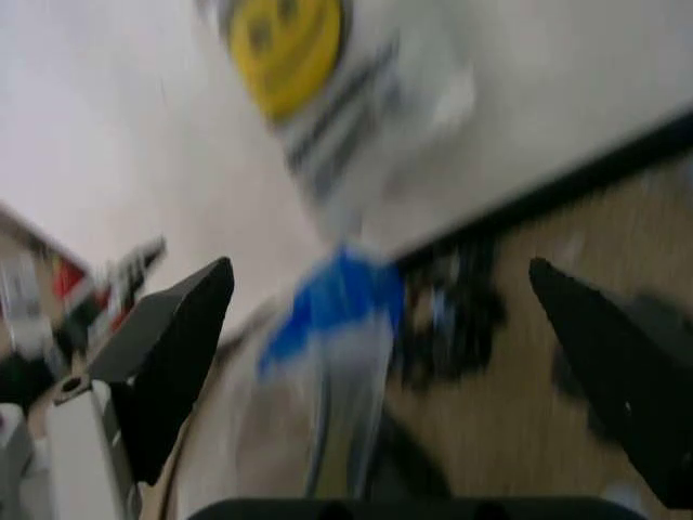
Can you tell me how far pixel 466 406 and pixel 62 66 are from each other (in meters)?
0.701

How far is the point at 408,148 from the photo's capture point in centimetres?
46.0

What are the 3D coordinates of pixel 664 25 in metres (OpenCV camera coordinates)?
(0.336, -0.186, 0.363)

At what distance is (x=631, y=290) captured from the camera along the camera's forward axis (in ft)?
1.356

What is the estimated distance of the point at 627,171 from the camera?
0.461 meters

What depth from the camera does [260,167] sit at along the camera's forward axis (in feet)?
1.881

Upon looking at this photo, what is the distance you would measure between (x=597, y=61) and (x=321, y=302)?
1.237ft

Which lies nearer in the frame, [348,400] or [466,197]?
[348,400]

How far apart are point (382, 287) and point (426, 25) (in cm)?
22.5

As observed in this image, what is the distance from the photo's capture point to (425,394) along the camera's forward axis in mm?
538

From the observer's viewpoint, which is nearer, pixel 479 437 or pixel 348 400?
pixel 348 400

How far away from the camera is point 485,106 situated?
447mm

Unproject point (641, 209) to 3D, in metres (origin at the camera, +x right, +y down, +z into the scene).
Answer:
(0.384, -0.051, 0.444)

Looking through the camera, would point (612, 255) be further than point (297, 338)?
Yes

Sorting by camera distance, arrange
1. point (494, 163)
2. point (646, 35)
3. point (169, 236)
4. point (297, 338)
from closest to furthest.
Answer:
point (297, 338) → point (646, 35) → point (494, 163) → point (169, 236)

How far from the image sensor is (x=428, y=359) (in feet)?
1.797

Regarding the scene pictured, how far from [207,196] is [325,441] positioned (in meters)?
0.473

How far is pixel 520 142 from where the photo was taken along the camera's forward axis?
46.6cm

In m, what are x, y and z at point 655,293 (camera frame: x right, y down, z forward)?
(0.357, 0.026, 0.394)

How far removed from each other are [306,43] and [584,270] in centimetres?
41.3

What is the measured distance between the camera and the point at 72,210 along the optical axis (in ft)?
2.403

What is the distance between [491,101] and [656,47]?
16.7 centimetres

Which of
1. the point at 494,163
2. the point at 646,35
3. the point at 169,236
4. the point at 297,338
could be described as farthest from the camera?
the point at 169,236
